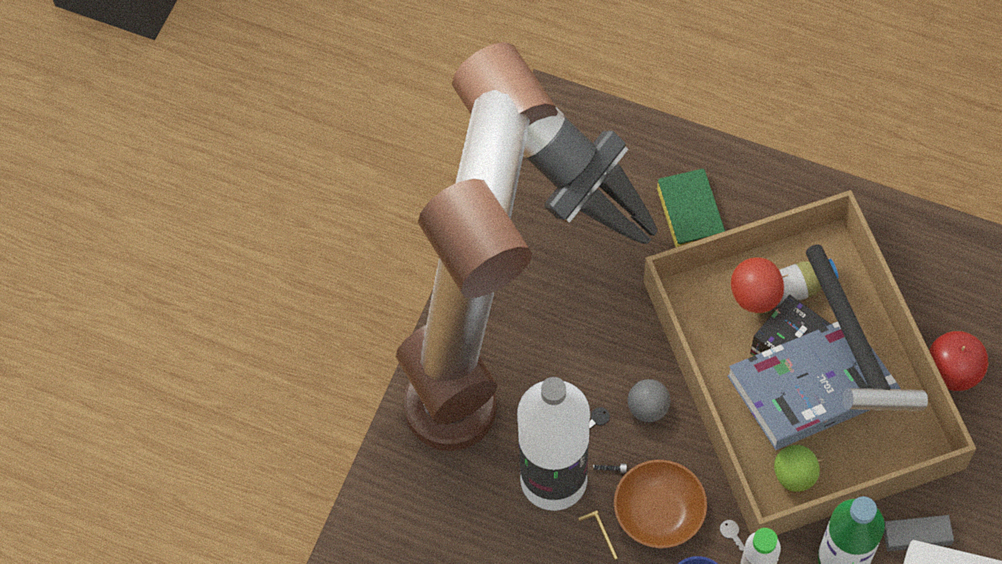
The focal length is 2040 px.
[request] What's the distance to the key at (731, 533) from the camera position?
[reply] Roughly 2.65 m from the viewpoint.
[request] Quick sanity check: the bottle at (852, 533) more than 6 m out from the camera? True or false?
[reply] false
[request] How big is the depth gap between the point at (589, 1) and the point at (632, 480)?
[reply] by 1.45 m
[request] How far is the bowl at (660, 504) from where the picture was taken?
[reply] It's roughly 2.67 m from the lens.
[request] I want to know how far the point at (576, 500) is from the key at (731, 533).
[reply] 0.21 m or so.
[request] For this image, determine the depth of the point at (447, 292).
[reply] 2.40 m from the camera.
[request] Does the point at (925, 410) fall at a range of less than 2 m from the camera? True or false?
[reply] false
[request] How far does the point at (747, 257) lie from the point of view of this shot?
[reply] About 2.82 m from the camera.
